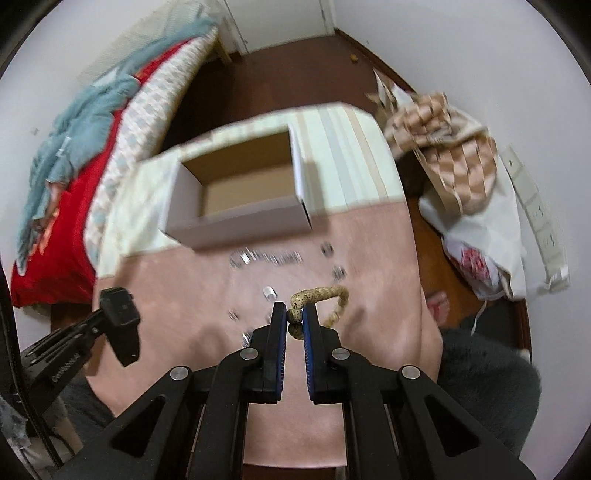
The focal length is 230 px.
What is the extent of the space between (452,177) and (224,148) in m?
0.59

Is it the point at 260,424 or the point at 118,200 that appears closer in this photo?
the point at 260,424

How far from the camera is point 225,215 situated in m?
0.24

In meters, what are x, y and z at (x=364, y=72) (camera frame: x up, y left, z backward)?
(1.136, -0.452, -1.069)

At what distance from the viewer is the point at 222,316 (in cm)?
27.1

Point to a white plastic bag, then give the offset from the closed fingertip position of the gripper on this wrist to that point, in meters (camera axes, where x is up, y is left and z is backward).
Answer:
(484, 251), offset (0.035, -0.495, -0.310)

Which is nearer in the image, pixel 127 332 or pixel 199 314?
pixel 127 332

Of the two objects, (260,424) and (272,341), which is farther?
(260,424)

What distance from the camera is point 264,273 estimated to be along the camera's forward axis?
0.28 meters

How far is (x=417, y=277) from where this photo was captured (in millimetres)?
238

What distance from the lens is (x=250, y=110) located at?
1118 millimetres

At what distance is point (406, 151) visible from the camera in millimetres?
533

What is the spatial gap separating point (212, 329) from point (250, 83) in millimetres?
1613

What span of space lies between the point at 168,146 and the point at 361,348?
1502 millimetres

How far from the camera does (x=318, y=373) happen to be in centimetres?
6.8

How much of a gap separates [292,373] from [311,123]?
0.37 m

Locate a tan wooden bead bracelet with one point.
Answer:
[325,295]

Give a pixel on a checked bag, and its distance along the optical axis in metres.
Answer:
(451,148), 0.518 metres

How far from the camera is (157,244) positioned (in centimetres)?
33.4

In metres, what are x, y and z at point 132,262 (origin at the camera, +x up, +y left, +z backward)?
(-0.020, 0.279, -0.322)
